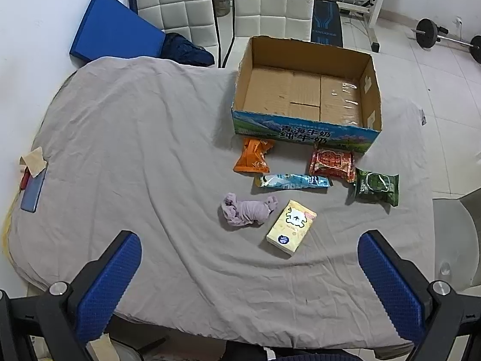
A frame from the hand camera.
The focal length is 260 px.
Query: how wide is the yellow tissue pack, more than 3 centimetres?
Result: Yes
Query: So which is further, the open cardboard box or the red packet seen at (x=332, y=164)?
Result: The open cardboard box
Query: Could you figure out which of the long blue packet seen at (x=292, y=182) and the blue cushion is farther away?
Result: The blue cushion
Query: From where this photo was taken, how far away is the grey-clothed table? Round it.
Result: 61 centimetres
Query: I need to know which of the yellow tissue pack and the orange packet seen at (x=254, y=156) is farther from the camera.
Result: The orange packet
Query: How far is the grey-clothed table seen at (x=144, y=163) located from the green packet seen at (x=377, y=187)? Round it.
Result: 55 centimetres
